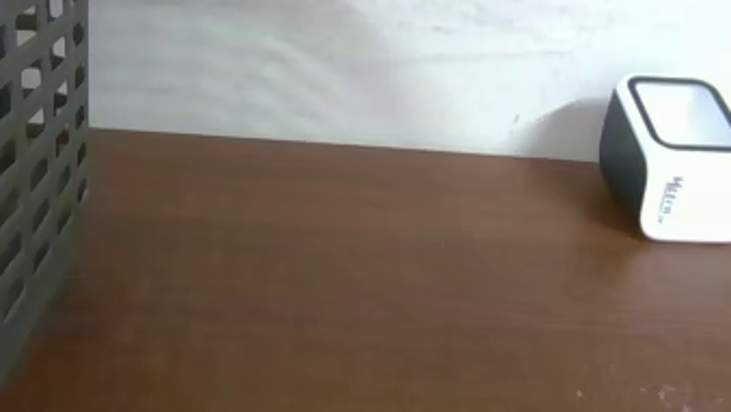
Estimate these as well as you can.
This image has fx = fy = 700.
In the real scene, the surface at column 505, row 210 and the surface at column 591, row 320 are separated by 0.139 meters, point to point.
The surface at column 255, row 98 appears at a camera distance of 0.617 meters.
The surface at column 402, row 333 lies at roughly 0.399 meters from the camera.
In terms of distance to the camera, between the surface at column 505, row 210 and the surface at column 591, row 320 the larger belongs to the surface at column 505, row 210.
The picture puts the surface at column 499, row 311 at a depth of 0.427 meters.
From where the picture was taken, the surface at column 691, row 251 is about 0.512 meters away.
Measured from the camera, the surface at column 302, row 246 is 0.475 meters away.
